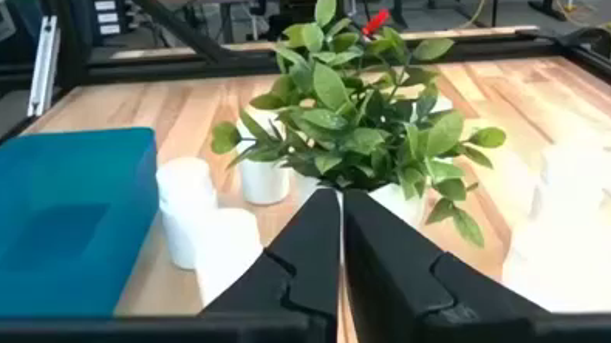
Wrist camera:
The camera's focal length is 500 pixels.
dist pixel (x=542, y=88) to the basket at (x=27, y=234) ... 22.9 inches
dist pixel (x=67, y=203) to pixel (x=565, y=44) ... 27.0 inches
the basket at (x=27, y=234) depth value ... 16.2 inches
